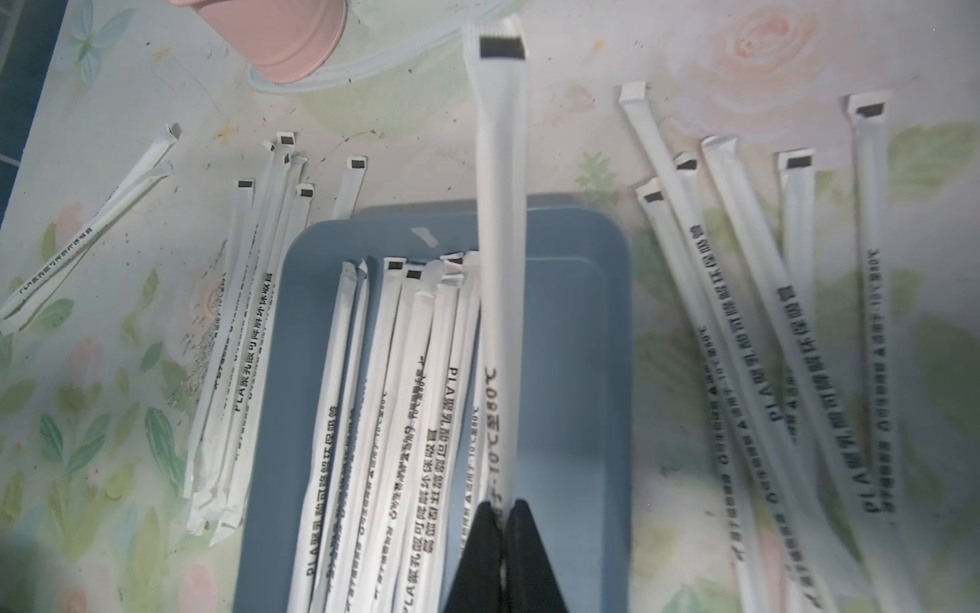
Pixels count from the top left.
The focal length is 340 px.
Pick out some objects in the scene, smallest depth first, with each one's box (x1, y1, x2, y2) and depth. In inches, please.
blue-gray plastic tray: [234, 199, 632, 613], 7.0 in
pink bucket: [168, 0, 347, 83], 9.9 in

